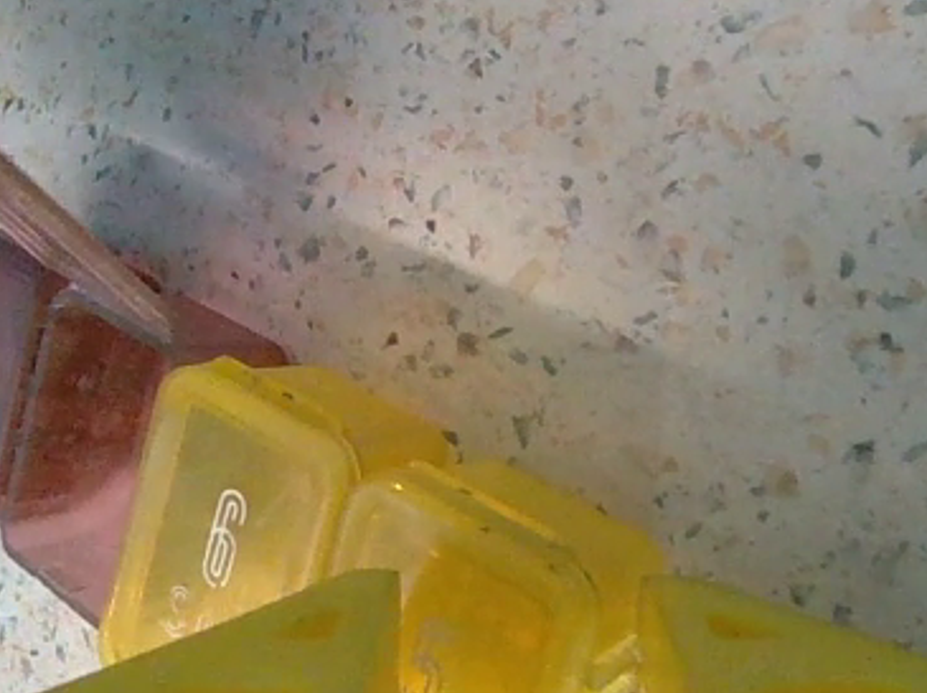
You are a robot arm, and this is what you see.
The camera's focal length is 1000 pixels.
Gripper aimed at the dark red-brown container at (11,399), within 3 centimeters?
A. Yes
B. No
B
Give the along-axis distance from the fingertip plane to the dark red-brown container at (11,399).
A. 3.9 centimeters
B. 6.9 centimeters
A
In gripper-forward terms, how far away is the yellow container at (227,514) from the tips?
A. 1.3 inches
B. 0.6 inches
B
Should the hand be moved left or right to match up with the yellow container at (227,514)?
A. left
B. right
A
